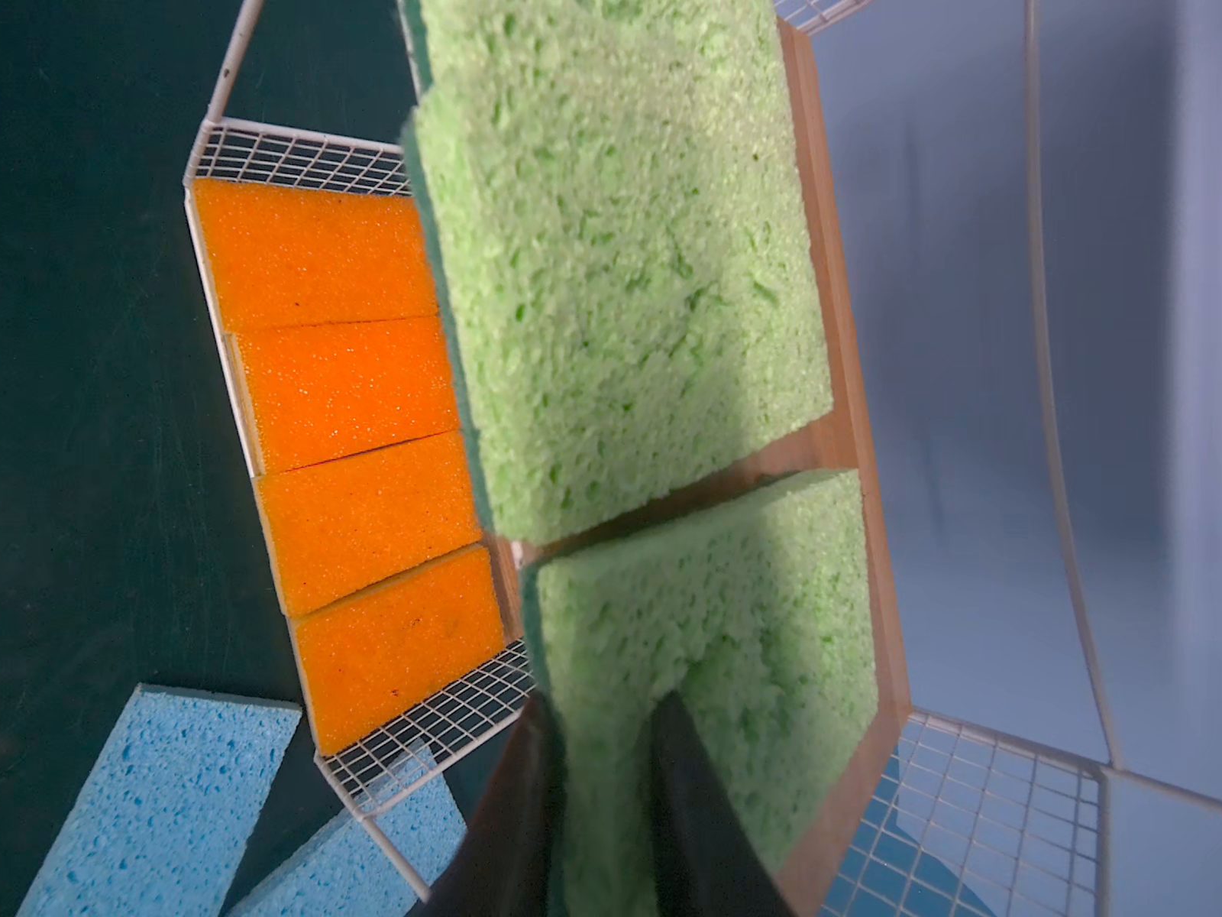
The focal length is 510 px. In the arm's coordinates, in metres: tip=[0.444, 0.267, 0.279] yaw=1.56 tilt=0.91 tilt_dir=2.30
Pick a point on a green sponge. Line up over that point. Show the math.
Green sponge: pixel (728, 635)
Where the gripper would land: (584, 717)
Gap right in the image ≈ 0.027 m
Gap up in the image ≈ 0.011 m
Image right, in the arm's axes = (cos(yaw), sin(yaw)) = (cos(1.56), sin(1.56)) = (0.011, 1.000)
Image up, in the arm's axes = (-sin(yaw), cos(yaw)) = (-1.000, 0.011)
Move = gap right × image right + gap up × image up = 0.027 × (0.011, 1.000) + 0.011 × (-1.000, 0.011) = (-0.011, 0.027) m
Goal = tip + move = (0.444, 0.267) + (-0.011, 0.027) = (0.433, 0.294) m
Distance to move = √((-0.011)² + 0.027²) = 0.029 m
Lined up before moving (within 0.02 m)? 0.029 ≥ 0.02, so no
